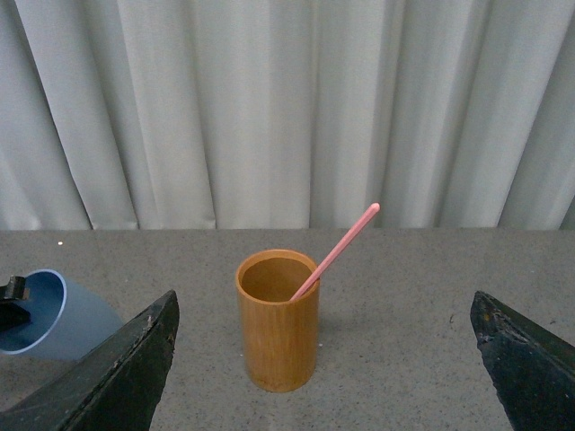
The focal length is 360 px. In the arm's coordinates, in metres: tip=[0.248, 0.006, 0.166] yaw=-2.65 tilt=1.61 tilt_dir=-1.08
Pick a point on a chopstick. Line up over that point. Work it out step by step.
Chopstick: at (340, 248)
Where the gripper would land: below the image
Gap right in the image ≈ 0.033 m
Gap up in the image ≈ 0.183 m
Image right, in the arm's axes = (cos(yaw), sin(yaw)) = (cos(-2.65), sin(-2.65)) = (-0.882, -0.472)
Image up, in the arm's axes = (-sin(yaw), cos(yaw)) = (0.472, -0.882)
Move = gap right × image right + gap up × image up = 0.033 × (-0.882, -0.472) + 0.183 × (0.472, -0.882) = (0.057, -0.177) m
New position = tip + move = (0.248, 0.006) + (0.057, -0.177) = (0.305, -0.171) m
Distance to move = √(0.057² + (-0.177)²) = 0.186 m
Lined up to begin with (within 0.02 m)? 0.186 ≥ 0.02, so no
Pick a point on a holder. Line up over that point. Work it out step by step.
Holder: at (278, 332)
Where the gripper would land: below the image
Gap right in the image ≈ -0.023 m
Gap up in the image ≈ 0.163 m
Image right, in the arm's axes = (cos(yaw), sin(yaw)) = (cos(-2.65), sin(-2.65)) = (-0.882, -0.472)
Image up, in the arm's axes = (-sin(yaw), cos(yaw)) = (0.472, -0.882)
Move = gap right × image right + gap up × image up = -0.023 × (-0.882, -0.472) + 0.163 × (0.472, -0.882) = (0.097, -0.133) m
New position = tip + move = (0.248, 0.006) + (0.097, -0.133) = (0.345, -0.127) m
Distance to move = √(0.097² + (-0.133)²) = 0.165 m
Lined up to begin with (within 0.02 m)? 0.165 ≥ 0.02, so no
